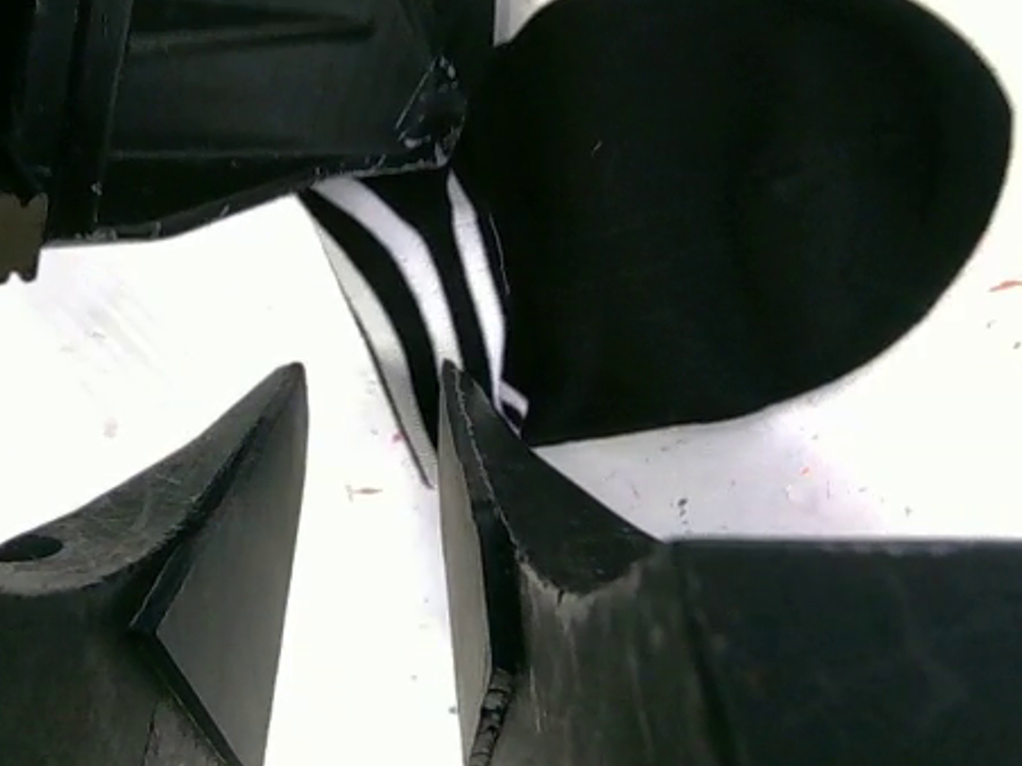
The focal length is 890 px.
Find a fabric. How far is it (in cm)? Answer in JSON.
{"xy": [728, 173], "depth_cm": 16.1}
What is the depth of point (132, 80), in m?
0.101
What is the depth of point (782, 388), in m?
0.162
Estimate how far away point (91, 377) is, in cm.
19.6
